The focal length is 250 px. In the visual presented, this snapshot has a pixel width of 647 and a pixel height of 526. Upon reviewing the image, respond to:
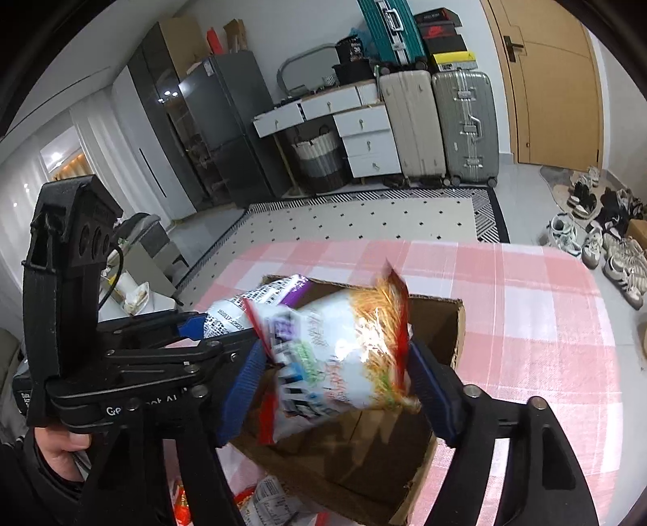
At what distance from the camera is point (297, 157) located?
1.762m

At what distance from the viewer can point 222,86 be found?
1.357 metres

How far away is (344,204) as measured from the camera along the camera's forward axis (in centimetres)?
160.6

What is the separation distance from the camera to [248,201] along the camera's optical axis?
7.223 ft

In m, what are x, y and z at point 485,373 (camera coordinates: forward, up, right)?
(0.202, -0.092, 0.150)

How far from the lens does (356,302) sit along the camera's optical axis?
3.89 inches

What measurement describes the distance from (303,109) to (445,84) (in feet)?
3.083

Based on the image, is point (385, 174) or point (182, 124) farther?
point (182, 124)

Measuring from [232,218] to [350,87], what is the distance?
5.243 feet

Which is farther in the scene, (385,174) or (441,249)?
(385,174)

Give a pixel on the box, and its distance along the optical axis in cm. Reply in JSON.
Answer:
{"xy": [455, 336], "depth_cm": 14.7}

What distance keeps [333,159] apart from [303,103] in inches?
19.49

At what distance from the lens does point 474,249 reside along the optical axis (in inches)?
12.87

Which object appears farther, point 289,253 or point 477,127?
point 477,127

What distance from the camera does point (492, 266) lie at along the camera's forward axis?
293 millimetres

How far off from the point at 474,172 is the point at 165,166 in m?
3.189

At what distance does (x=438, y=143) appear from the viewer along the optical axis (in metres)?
1.265

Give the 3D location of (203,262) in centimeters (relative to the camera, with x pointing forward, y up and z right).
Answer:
(171.8, 13.7, -100.2)
